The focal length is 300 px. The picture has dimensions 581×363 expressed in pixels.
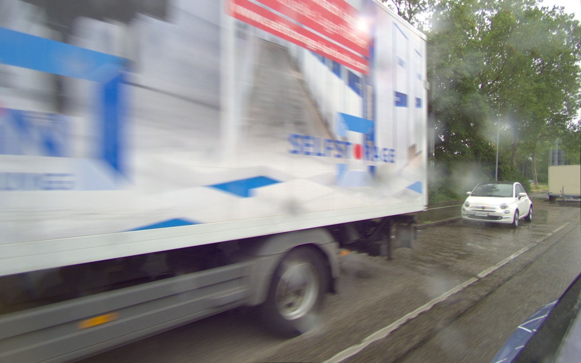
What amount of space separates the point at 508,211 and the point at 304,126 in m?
9.95

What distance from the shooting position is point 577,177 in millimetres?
21579

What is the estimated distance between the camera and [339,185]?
3.27 m

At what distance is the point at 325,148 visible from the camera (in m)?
3.15

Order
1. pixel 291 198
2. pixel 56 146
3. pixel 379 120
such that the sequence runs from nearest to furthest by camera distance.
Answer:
pixel 56 146, pixel 291 198, pixel 379 120

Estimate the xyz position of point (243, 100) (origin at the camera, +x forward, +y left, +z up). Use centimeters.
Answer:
(245, 35, 61)

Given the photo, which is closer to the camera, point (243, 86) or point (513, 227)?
point (243, 86)

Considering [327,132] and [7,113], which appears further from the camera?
[327,132]

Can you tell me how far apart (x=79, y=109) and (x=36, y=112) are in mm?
190

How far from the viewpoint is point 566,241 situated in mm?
7385

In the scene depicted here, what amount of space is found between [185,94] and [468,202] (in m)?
11.3

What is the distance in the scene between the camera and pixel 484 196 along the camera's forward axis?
35.0 ft

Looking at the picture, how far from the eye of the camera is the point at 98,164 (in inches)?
69.2

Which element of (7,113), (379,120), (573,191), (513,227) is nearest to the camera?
(7,113)

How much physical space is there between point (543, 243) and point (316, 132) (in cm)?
746

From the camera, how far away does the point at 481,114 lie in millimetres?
18538

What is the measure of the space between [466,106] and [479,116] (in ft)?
3.74

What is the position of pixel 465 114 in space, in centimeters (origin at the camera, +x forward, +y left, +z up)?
(2167, -1289, 443)

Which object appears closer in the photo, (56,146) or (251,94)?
(56,146)

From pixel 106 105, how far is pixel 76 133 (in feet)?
0.76

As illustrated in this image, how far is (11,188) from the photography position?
1475mm

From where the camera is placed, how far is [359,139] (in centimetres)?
355

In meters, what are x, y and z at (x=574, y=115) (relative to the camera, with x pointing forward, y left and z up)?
(38.93, -37.28, 7.83)
